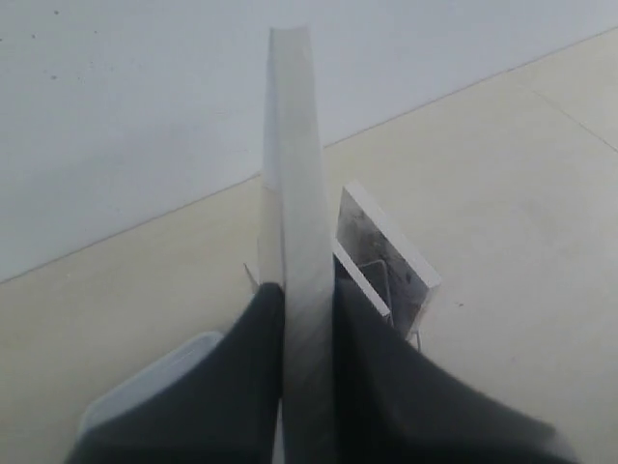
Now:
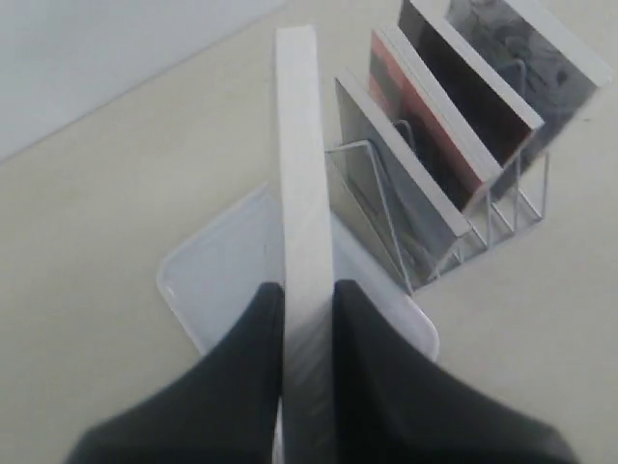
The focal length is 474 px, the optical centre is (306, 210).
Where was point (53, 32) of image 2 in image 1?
[34, 201]
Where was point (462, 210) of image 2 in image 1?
hidden
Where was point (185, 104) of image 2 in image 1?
[135, 264]
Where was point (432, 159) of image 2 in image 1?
hidden
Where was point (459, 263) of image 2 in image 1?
hidden
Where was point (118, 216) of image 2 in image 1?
[52, 361]
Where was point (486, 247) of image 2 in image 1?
hidden
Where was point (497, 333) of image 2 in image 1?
out of view
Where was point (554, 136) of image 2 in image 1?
[413, 322]
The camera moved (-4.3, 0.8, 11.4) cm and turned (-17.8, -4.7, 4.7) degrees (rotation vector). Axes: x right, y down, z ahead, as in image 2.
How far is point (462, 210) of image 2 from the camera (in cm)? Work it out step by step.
In image 1: hidden, so can't triangulate
Depth: about 36.0 cm
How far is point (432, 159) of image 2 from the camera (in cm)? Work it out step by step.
In image 1: hidden, so can't triangulate
Depth: about 36.9 cm
